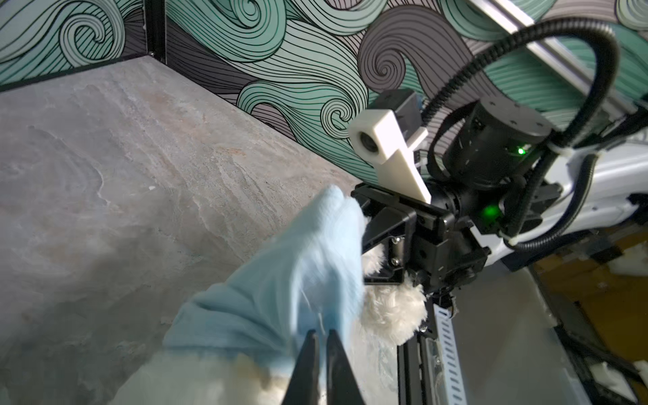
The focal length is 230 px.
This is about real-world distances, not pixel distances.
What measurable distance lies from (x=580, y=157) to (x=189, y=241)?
493mm

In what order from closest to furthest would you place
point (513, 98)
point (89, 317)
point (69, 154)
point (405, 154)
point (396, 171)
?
point (405, 154) < point (396, 171) < point (89, 317) < point (69, 154) < point (513, 98)

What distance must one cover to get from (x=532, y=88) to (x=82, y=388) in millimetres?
844

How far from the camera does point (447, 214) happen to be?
0.177m

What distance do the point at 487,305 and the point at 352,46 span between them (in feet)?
2.141

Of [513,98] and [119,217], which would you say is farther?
[513,98]

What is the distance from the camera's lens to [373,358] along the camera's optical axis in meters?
0.345

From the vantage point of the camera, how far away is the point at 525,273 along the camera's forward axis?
0.725m

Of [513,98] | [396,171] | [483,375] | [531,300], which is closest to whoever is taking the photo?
[396,171]

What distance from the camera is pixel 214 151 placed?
45.9 cm

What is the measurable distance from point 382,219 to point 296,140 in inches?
21.83

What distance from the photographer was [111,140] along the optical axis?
37.2 cm

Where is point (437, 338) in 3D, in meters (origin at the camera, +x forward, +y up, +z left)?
(0.416, -0.222, -0.217)

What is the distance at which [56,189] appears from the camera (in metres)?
0.296

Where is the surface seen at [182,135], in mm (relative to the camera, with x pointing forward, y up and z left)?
(447, 134, 269)

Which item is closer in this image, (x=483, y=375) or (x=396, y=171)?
(x=396, y=171)

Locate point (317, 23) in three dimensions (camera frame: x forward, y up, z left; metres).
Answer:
(0.513, 0.390, 0.003)

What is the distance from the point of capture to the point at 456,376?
0.386 meters

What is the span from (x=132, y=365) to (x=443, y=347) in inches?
18.08

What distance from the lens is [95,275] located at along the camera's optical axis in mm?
261

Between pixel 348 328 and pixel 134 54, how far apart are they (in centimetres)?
77.5

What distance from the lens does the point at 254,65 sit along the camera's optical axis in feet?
1.941

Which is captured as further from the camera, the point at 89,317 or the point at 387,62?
the point at 387,62
